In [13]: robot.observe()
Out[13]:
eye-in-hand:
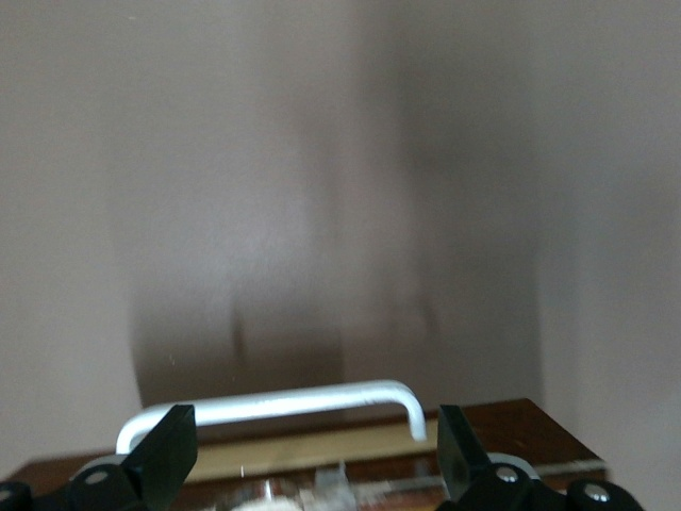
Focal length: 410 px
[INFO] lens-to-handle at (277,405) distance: 23.3 centimeters
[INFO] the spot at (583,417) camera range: 38.3 centimeters
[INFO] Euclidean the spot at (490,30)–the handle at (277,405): 32.9 centimeters
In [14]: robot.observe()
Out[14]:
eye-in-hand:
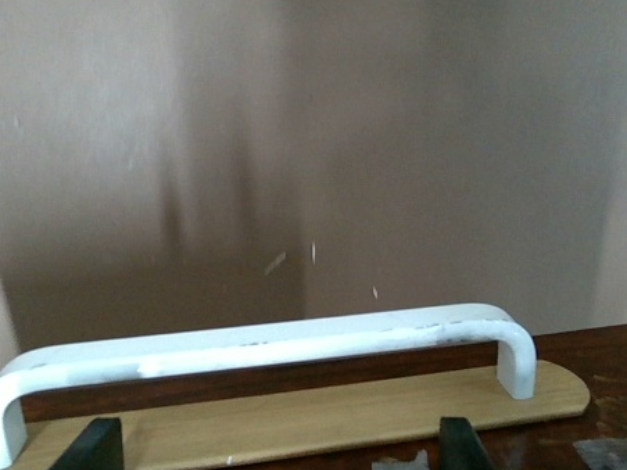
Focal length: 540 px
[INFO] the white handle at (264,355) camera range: 15.5 centimeters
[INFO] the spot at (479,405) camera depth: 17.4 centimeters
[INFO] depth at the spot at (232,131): 28.4 centimeters
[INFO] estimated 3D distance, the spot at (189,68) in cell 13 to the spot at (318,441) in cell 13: 29.8 centimeters
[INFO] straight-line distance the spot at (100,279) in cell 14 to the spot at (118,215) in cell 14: 4.0 centimeters
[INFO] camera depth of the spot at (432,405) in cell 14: 17.5 centimeters
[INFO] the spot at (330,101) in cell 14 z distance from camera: 28.7 centimeters
